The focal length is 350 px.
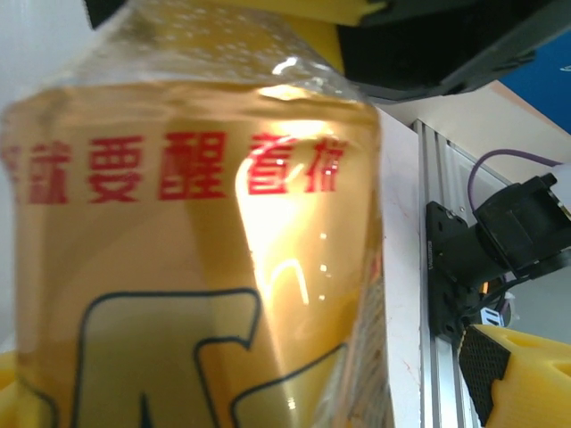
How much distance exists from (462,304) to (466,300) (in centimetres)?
1.0

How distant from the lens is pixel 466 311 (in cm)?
38.4

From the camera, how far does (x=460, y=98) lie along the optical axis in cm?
58.9

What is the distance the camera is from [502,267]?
14.28 inches

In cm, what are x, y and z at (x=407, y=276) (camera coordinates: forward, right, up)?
(38.7, 13.4, -7.0)

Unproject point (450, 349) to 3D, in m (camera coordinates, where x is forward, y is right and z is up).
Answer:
(0.358, 0.169, -0.139)

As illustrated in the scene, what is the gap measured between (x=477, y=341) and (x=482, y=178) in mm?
631

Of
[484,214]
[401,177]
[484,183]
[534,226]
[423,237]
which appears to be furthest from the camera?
[484,183]

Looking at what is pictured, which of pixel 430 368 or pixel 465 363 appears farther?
pixel 430 368

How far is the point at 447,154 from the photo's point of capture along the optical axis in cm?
60.7

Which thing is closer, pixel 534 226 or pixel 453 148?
pixel 534 226

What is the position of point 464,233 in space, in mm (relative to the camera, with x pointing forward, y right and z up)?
(392, 201, -22)

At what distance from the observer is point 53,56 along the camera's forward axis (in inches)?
12.76

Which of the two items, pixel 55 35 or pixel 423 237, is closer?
pixel 55 35

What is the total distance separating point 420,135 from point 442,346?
1.210ft

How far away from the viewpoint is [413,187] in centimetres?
49.5

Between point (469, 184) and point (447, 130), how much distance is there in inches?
4.38

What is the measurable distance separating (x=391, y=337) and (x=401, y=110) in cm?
43.9

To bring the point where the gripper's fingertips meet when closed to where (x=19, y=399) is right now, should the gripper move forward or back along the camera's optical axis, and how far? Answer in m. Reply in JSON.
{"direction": "back", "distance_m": 0.033}

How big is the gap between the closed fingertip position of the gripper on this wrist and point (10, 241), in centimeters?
22.5

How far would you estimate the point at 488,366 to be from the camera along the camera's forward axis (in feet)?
0.264

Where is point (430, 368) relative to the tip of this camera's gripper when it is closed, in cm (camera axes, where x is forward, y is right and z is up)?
(23.7, 13.6, -11.2)

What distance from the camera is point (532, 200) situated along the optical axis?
31.8 cm

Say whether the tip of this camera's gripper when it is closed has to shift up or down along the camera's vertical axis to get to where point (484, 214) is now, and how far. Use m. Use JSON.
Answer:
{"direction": "up", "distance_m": 0.034}

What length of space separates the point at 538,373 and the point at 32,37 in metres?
0.431

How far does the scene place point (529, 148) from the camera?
2.035 feet

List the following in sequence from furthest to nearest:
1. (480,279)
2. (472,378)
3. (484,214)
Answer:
(480,279) > (484,214) > (472,378)
